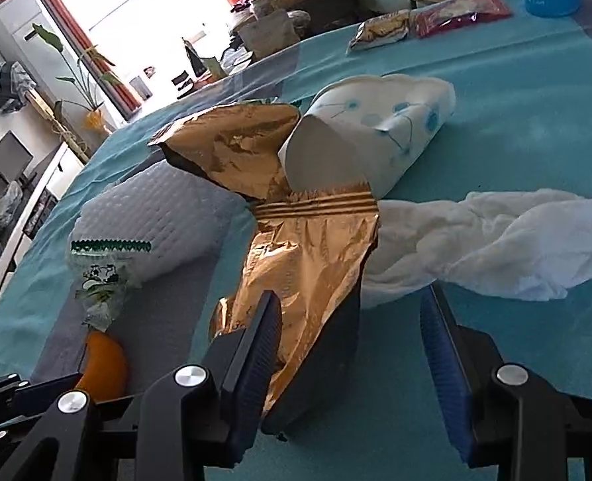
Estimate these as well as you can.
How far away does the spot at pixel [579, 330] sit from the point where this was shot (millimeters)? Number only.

107

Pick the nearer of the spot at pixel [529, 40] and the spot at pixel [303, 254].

spot at pixel [303, 254]

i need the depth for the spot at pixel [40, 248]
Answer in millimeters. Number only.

401

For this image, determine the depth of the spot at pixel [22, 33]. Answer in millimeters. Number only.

2564

